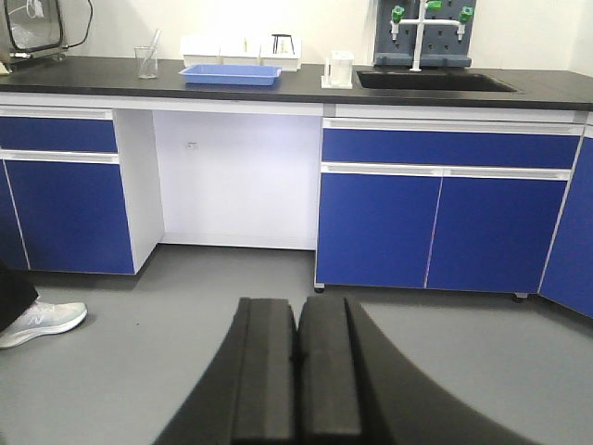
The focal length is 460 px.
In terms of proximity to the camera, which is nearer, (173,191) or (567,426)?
(567,426)

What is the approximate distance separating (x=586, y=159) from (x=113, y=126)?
1.468m

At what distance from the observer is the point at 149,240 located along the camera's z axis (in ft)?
6.019

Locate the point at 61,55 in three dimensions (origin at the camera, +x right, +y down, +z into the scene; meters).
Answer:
(-0.990, -0.656, 1.959)

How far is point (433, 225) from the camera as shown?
1.547 meters

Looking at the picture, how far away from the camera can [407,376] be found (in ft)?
0.268

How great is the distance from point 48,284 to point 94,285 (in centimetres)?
17.2

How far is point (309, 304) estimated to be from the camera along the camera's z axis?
0.109 metres

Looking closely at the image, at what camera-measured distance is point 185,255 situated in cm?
199.7

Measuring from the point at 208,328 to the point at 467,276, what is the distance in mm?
912

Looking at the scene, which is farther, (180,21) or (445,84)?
(180,21)

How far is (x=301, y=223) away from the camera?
196.3 centimetres

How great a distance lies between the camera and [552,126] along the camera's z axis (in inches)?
54.90

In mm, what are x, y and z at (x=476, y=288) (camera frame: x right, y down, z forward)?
(639, 279, 1631)

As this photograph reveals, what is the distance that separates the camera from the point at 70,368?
136.4 centimetres

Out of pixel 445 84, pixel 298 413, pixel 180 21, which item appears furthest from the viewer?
pixel 180 21

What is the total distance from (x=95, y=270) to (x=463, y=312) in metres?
1.338

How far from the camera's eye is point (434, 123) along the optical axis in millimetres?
1407

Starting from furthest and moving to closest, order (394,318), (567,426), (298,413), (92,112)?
1. (394,318)
2. (92,112)
3. (567,426)
4. (298,413)

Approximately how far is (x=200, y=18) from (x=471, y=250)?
4.810 feet

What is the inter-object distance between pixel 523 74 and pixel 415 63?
425mm

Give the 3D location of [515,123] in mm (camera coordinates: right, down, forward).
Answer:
(664, -260, 1397)

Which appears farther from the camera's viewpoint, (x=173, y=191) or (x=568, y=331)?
(x=173, y=191)
